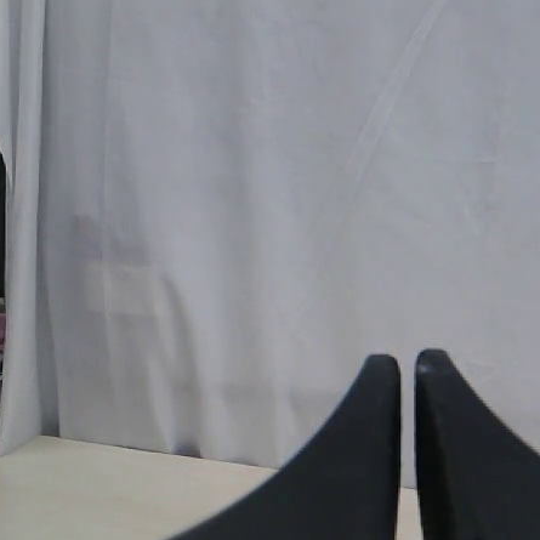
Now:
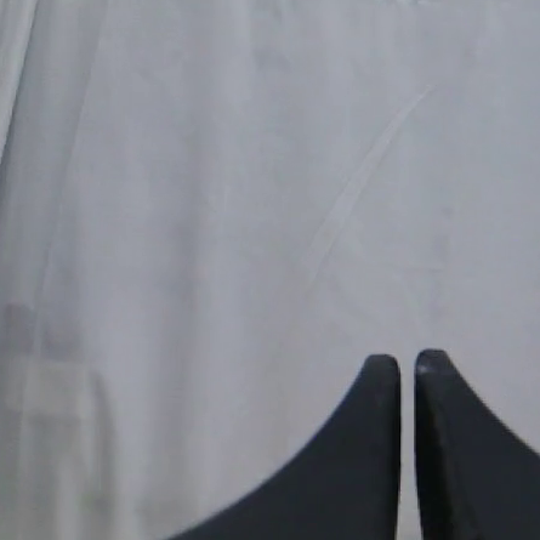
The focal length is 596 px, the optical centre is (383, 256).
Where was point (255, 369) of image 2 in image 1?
[312, 267]
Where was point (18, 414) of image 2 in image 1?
[101, 314]
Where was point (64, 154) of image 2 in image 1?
[102, 62]
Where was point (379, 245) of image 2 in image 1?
[426, 139]
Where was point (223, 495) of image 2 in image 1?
[294, 380]
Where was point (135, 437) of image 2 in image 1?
[209, 331]
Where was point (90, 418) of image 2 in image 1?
[166, 315]
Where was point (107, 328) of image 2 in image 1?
[169, 233]
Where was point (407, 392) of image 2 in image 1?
[460, 284]
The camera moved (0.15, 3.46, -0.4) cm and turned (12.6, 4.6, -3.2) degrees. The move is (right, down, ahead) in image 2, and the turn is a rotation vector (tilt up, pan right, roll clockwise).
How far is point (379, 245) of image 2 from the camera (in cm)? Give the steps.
Match in image 1: (426, 139)
Lens distortion: small
With the camera's turn undone = (426, 139) rotated by (-12.6, -4.6, 3.2) degrees = (380, 273)
Parallax in y = 273 − 245 = 28 px
Pixels from centre = 273 − 256 = 17 px
Depth = (focal length × move down − pixels from centre × move ahead) / parallax = (596 × 3.46 − 17 × (-0.4)) / 28 = (2062.16 − (-6.8)) / 28 = 2068.96 / 28 = 73.9 cm
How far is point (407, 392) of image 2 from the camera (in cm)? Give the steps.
Match in image 1: (460, 284)
Lens distortion: small
With the camera's turn undone = (460, 284) rotated by (-12.6, -4.6, 3.2) degrees = (408, 421)
Parallax in y = 421 − 392 = 29 px
Pixels from centre = 421 − 256 = 165 px
Depth = (focal length × move down − pixels from centre × move ahead) / parallax = (596 × 3.46 − 165 × (-0.4)) / 29 = (2062.16 − (-66)) / 29 = 2128.16 / 29 = 73.4 cm
